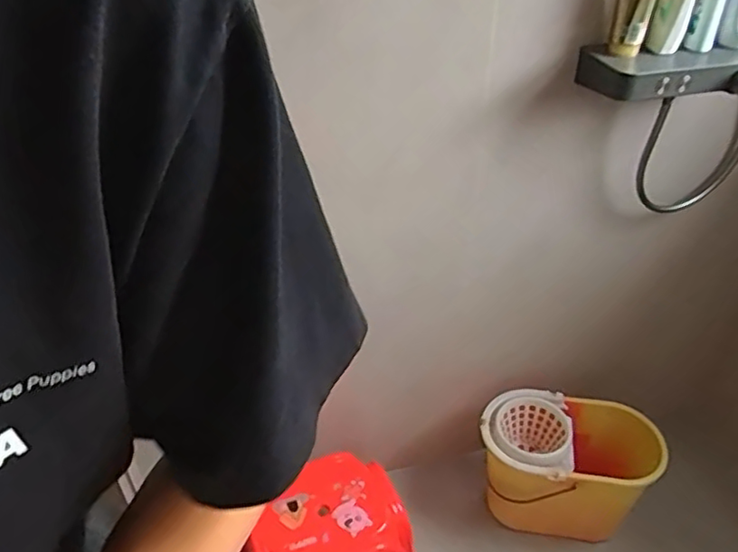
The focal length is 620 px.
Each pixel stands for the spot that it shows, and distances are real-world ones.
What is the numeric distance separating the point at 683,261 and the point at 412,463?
79.2cm

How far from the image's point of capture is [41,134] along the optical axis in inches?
6.16

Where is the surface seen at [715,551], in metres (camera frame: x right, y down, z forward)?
(0.748, 0.595, 1.323)

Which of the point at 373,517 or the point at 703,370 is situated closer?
the point at 373,517

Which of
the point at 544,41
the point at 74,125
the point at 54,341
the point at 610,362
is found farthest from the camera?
the point at 610,362

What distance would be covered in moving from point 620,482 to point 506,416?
27.9 cm

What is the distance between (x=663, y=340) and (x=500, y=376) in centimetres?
43.7

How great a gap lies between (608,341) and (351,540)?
2.605 feet

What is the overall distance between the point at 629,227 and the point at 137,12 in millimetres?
1268

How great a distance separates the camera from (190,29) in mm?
169

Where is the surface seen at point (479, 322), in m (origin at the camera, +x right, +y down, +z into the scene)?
(0.244, 0.103, 1.351)

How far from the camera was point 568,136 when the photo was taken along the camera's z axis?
1120 mm

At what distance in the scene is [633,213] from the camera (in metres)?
1.248

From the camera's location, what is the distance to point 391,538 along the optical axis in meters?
1.295

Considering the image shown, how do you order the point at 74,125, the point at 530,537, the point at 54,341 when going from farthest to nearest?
the point at 530,537, the point at 54,341, the point at 74,125

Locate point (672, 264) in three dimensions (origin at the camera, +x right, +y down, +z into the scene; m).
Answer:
(0.701, -0.027, 1.414)

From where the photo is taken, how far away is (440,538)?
1.420 meters

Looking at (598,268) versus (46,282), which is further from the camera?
(598,268)

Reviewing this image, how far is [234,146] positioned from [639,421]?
4.346 ft

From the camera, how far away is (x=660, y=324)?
1512 mm

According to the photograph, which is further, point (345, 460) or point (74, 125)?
point (345, 460)

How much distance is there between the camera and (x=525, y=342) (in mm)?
1393

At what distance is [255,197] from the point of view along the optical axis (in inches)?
8.53
